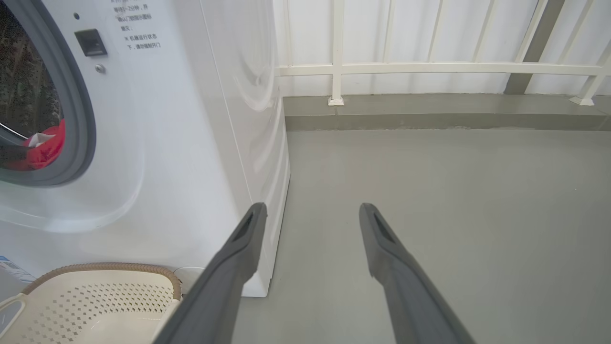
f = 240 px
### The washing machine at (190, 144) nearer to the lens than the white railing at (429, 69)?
yes

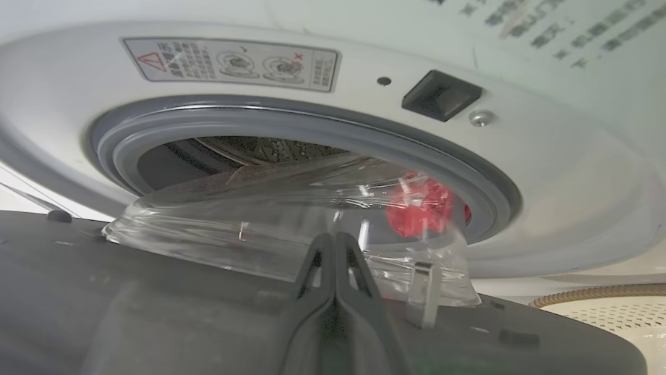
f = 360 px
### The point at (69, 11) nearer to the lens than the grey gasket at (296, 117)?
yes

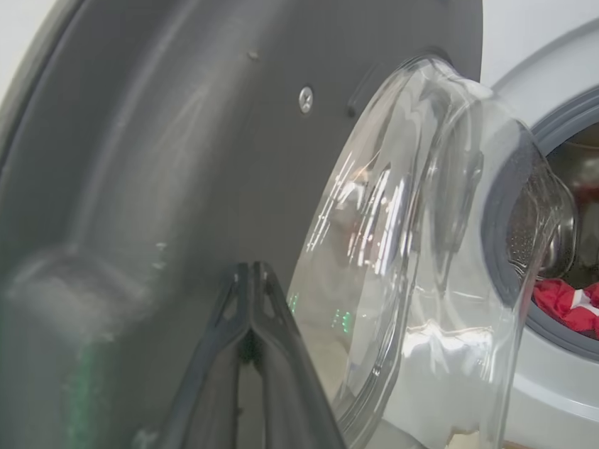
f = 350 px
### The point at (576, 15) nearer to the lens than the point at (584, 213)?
yes

